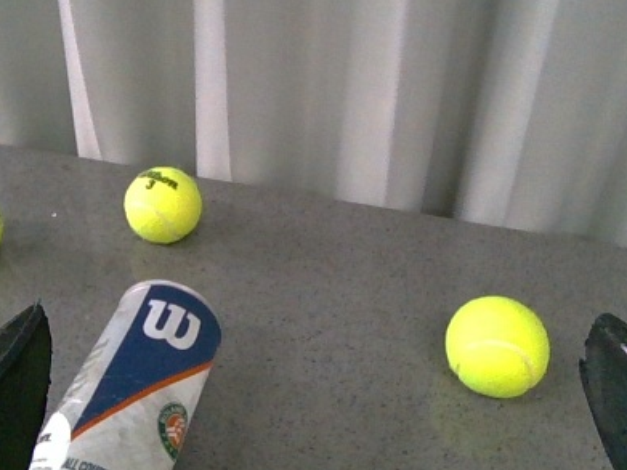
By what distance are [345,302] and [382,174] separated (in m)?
0.159

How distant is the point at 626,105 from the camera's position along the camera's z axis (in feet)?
1.952

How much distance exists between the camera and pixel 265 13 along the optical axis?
1.917 ft

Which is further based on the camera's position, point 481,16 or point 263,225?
point 263,225

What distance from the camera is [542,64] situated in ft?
1.791

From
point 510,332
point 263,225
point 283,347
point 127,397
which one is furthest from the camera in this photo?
point 263,225

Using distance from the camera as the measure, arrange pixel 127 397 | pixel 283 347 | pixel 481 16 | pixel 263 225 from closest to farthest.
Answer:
1. pixel 127 397
2. pixel 283 347
3. pixel 481 16
4. pixel 263 225

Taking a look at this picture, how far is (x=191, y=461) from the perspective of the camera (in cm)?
40.4

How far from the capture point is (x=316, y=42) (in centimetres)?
61.2

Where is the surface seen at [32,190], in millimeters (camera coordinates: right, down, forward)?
(-294, -46, 644)

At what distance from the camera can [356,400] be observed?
0.456 metres

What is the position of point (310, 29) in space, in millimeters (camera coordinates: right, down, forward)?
(-3, -198, 606)

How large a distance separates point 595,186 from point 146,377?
1.589ft

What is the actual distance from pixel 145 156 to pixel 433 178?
1.059ft

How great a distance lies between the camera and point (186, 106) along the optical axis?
0.681 meters

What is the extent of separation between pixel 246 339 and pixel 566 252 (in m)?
0.326

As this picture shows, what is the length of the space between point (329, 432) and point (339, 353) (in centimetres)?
7.2

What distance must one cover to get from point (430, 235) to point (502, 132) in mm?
118

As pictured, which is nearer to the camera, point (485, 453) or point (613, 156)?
point (485, 453)

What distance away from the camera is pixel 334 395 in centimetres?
45.7

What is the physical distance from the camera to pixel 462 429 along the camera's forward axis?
0.444m

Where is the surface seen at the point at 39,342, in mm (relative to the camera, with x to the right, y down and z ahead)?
(-41, 16, 94)

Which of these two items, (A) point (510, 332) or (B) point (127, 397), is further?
(A) point (510, 332)
